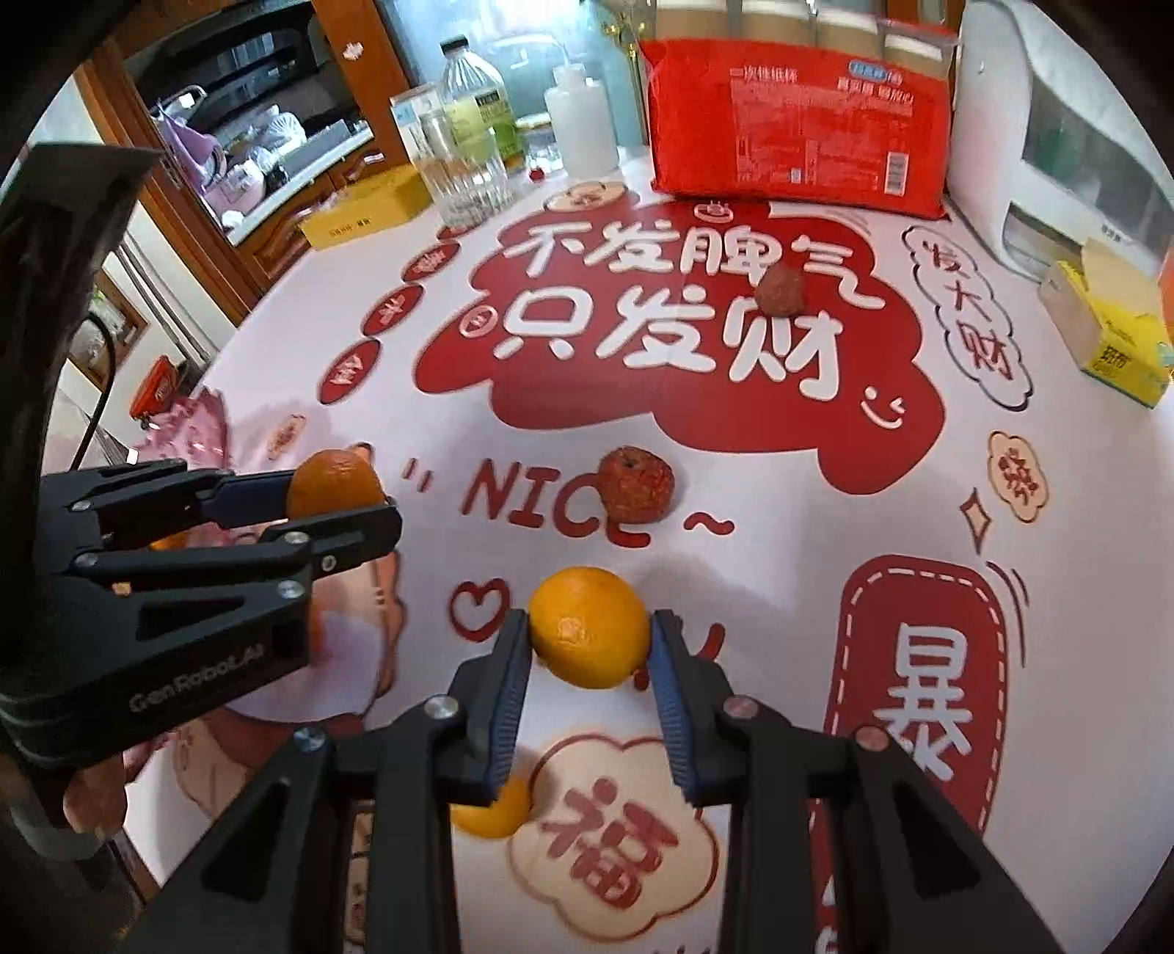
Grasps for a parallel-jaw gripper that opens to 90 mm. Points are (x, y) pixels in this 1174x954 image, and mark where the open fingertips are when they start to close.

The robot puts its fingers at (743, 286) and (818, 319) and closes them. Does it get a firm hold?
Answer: Yes

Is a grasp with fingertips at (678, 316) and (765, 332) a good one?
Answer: No

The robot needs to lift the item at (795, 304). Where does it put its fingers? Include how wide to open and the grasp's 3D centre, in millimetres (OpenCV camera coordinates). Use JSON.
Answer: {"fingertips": [[737, 294], [819, 311]], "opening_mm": 51, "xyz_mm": [115, -123, 234]}

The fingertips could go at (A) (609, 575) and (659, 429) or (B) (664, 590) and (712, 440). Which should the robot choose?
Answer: A

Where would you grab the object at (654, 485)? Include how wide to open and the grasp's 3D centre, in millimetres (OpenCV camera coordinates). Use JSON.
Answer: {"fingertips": [[577, 507], [698, 484]], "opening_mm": 53, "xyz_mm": [21, -4, 193]}

